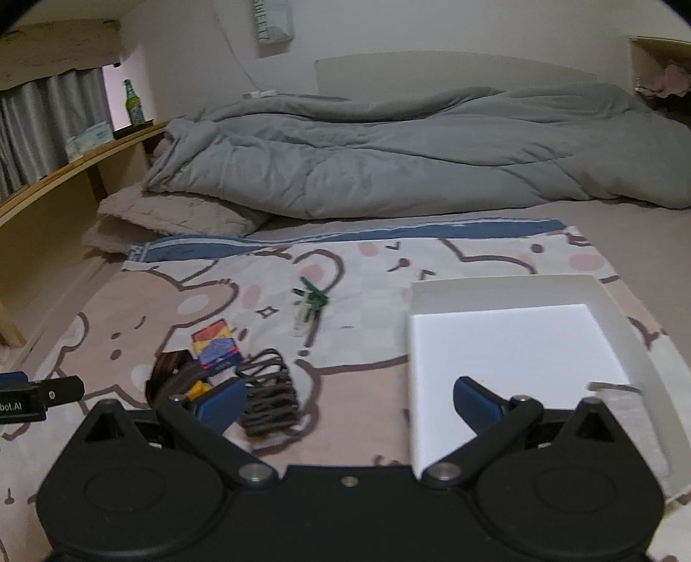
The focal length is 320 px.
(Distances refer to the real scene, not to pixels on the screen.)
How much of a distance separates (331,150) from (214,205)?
12.54 inches

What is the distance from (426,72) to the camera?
918 millimetres

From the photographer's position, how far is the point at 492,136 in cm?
66.0

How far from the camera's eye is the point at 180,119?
68.3 cm

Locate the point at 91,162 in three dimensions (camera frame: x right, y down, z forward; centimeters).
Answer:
(-72.9, -38.4, 61.3)

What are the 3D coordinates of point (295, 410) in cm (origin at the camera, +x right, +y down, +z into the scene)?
(-5.4, 10.4, 28.8)

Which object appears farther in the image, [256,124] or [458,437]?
[256,124]

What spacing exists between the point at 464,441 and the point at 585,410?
0.754 ft

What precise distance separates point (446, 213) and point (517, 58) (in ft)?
2.770

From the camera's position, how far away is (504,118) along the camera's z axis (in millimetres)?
732

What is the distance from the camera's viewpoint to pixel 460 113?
0.832 meters

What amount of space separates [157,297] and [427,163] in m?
0.638

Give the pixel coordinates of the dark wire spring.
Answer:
[267,395]

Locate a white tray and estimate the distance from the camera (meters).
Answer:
(514, 338), 0.357 meters

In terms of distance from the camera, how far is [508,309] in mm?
395

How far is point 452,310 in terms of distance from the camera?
406 millimetres

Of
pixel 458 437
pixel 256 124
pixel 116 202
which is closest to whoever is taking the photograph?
pixel 458 437

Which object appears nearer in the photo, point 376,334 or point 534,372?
point 534,372

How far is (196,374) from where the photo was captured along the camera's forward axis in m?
0.298
